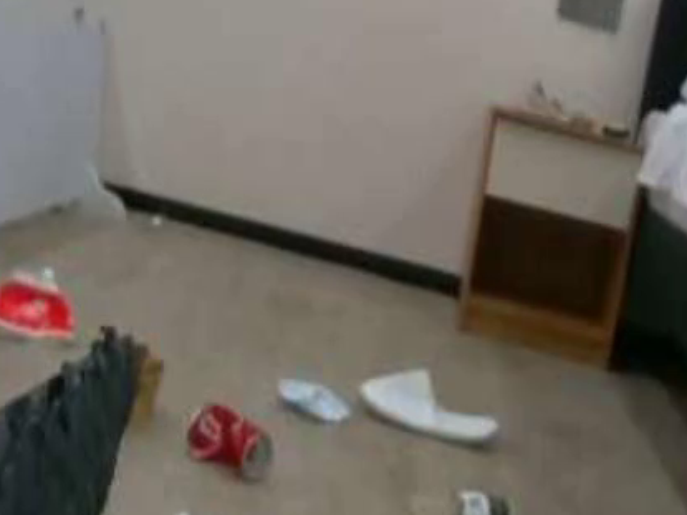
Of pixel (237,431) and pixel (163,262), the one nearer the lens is pixel (237,431).
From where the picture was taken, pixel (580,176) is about 2.02 meters away.
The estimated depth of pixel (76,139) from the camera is 2.37 meters.
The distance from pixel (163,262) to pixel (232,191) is 0.43 meters.
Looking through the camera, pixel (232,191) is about 2.49 meters away.
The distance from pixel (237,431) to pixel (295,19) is 1.39 meters.
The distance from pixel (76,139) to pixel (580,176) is 1.39 meters.
